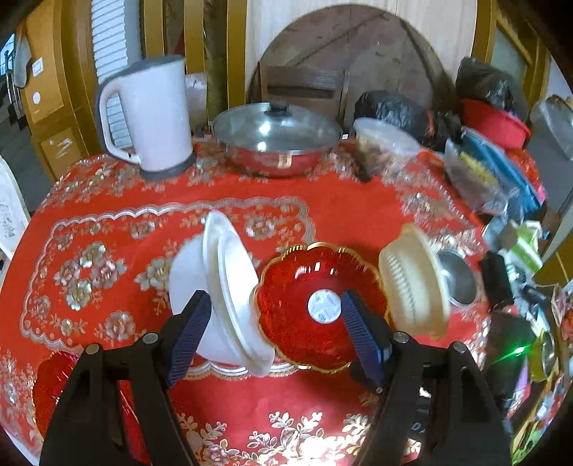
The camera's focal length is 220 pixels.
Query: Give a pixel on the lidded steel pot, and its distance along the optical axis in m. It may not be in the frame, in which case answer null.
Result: 276,140, 0.480 metres
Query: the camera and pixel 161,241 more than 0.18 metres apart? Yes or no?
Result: yes
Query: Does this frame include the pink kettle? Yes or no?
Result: no
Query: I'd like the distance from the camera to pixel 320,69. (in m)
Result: The depth is 0.787 metres.
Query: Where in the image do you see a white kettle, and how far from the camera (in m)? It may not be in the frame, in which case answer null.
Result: 154,115, 0.313 metres
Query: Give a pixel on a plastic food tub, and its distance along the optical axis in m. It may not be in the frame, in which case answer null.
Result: 383,140, 0.402 metres
